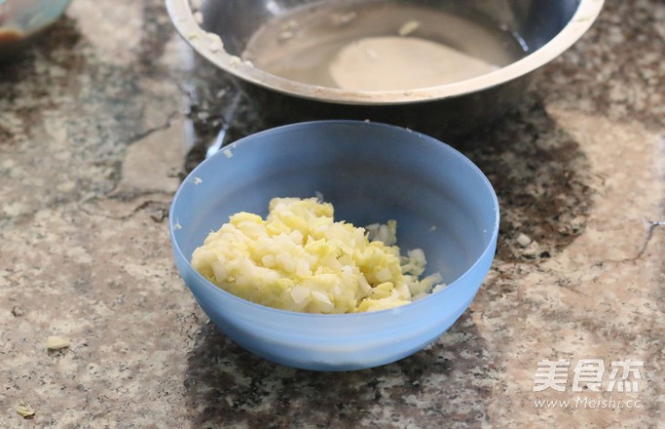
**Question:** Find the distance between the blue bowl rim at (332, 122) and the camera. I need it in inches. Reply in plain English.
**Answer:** It's roughly 25.6 in from the lens.

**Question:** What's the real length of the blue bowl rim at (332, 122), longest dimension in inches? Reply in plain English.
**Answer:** Around 6.4 in, longest side.

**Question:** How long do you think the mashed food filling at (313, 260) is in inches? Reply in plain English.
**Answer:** About 4.3 in, I think.

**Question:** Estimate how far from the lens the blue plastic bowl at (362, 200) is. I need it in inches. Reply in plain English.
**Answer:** I'd estimate 26.3 in.

